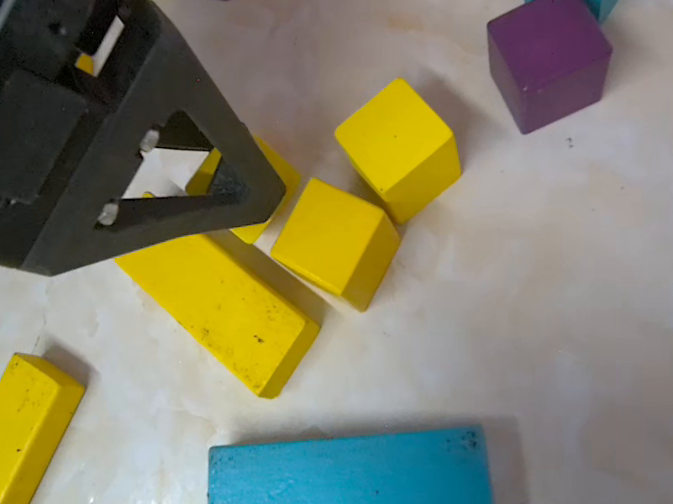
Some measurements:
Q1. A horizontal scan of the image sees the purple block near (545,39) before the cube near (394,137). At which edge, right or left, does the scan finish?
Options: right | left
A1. left

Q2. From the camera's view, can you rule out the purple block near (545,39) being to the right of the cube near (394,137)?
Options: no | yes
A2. no

